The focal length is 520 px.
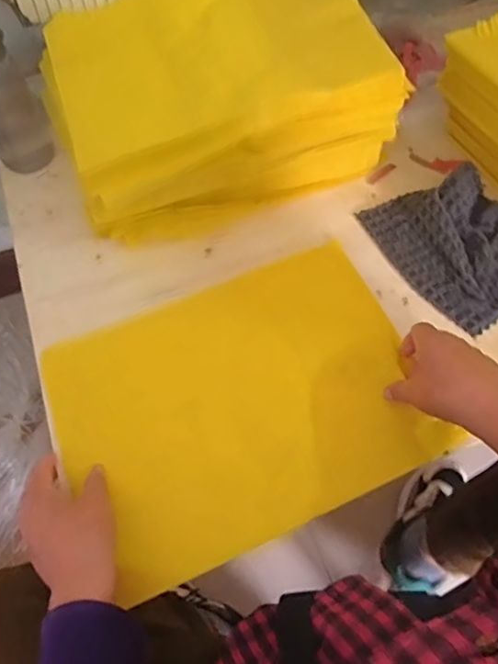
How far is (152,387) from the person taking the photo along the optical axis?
522 mm

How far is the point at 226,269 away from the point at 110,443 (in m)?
0.246

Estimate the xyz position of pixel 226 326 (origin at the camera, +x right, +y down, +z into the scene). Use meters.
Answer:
(-0.023, -0.006, 0.540)

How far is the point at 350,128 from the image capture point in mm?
599

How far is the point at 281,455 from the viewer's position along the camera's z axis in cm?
50.3

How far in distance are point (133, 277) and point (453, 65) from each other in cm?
43.4

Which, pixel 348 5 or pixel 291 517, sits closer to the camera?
pixel 291 517

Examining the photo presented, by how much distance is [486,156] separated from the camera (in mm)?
639

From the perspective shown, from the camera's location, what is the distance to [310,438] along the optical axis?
0.508 m

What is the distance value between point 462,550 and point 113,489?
1.426 feet

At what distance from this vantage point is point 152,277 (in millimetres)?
612

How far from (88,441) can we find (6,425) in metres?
0.510

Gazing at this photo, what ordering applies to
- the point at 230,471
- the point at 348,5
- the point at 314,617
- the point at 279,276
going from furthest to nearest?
the point at 348,5
the point at 279,276
the point at 230,471
the point at 314,617

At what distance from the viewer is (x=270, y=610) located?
46.2cm

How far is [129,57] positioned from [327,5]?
9.45 inches

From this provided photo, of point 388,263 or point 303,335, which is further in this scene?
point 388,263

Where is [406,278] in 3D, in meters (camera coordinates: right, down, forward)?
(0.175, -0.059, 0.587)

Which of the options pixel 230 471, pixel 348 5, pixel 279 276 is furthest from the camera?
pixel 348 5

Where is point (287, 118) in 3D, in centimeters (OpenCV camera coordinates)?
(4.0, -22.7, 55.6)

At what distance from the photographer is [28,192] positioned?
685 millimetres

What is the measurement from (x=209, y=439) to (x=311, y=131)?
0.353 meters

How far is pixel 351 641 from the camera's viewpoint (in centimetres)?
34.4

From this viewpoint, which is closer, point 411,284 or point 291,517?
point 291,517
